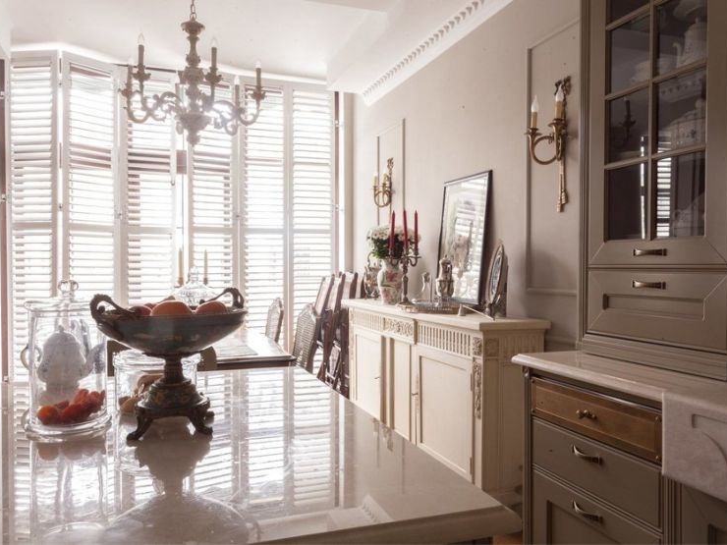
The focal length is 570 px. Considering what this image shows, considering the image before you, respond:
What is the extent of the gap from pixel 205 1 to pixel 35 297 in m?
2.66

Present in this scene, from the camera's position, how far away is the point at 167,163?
4.93 m

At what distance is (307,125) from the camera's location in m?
5.37

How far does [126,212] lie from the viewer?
15.7ft

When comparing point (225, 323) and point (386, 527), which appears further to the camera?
point (225, 323)

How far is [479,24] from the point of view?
3.17m

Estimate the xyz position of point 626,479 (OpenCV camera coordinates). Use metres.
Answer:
(0.70, 0.55, 1.51)

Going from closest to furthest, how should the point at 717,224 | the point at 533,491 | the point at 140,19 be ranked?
the point at 717,224, the point at 533,491, the point at 140,19

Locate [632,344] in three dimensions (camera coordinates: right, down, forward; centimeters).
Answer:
(83, 22, 174)

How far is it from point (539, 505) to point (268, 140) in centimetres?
415

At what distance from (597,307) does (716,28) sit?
34.3 inches

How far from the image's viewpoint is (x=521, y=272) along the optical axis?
2.83 m

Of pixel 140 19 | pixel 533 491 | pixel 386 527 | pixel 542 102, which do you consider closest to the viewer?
pixel 386 527

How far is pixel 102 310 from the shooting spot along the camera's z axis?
3.80ft

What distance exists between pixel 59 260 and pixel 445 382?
3379mm

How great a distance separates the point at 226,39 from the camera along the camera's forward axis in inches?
178

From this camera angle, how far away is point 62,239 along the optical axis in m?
4.57

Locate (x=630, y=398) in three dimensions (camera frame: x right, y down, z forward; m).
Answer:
(0.71, 0.34, 1.51)

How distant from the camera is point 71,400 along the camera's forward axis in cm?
121

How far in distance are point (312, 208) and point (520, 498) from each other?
3444 mm

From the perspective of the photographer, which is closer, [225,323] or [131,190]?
[225,323]

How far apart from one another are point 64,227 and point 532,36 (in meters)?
3.78

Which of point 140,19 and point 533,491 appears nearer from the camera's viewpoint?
point 533,491
